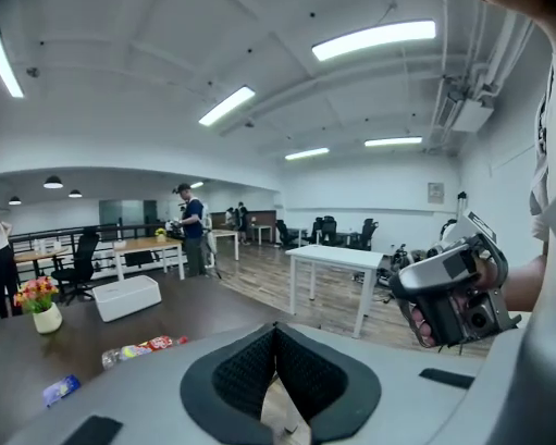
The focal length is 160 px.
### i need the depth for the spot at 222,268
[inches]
137.0 inches

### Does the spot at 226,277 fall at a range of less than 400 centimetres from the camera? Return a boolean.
true

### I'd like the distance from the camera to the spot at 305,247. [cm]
200.4 centimetres

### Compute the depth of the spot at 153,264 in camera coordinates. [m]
3.143 metres

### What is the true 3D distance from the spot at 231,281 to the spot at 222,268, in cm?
82.7 centimetres

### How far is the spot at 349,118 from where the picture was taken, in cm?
349.8 centimetres

